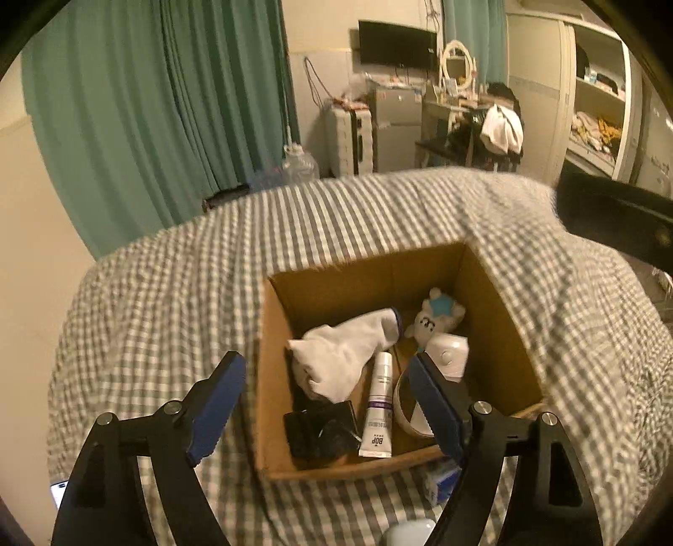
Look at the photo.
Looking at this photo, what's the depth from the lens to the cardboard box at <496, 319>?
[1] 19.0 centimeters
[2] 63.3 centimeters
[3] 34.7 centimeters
[1]
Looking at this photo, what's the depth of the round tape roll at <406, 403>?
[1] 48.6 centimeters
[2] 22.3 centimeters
[2]
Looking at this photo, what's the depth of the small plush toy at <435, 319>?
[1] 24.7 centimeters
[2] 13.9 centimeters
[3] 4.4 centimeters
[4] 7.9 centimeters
[1]
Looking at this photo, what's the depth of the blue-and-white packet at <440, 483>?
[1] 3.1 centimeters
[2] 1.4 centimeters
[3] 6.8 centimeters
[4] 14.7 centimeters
[4]
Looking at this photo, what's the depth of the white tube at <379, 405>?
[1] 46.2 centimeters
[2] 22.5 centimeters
[2]
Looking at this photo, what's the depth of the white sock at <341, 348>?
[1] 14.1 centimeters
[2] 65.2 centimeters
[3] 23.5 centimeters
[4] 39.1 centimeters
[3]
